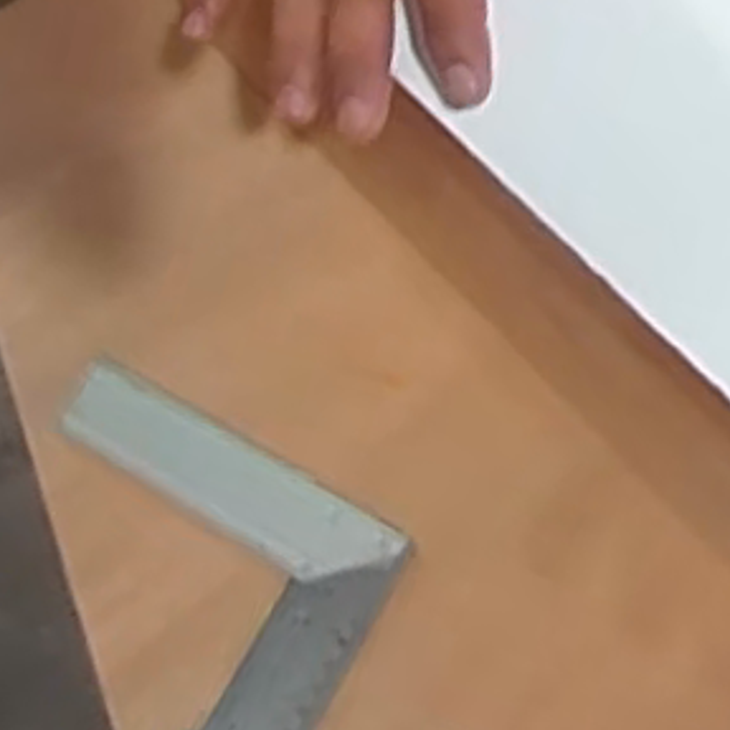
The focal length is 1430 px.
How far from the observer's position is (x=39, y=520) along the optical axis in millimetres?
612

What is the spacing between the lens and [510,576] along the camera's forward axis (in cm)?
60.9

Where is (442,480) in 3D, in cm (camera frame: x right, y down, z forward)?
(3.3, 4.9, 62.0)

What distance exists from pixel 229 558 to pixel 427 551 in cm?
8.4

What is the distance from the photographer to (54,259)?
0.640 m

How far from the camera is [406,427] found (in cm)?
62.8

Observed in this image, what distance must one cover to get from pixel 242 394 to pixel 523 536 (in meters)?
0.135

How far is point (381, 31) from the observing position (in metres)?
0.444

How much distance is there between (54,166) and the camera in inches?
25.83

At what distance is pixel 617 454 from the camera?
620mm

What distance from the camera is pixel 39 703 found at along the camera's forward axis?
0.586 m

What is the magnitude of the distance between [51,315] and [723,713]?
327mm

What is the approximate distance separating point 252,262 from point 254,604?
15.1cm

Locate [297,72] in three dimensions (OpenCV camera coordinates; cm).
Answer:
(-2.2, -9.6, 45.9)

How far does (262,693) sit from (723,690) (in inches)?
7.29

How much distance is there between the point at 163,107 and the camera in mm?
665

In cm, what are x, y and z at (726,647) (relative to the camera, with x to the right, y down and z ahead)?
(14.6, 11.3, 59.6)

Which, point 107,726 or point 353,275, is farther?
point 353,275

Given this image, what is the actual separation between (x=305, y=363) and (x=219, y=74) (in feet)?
0.479
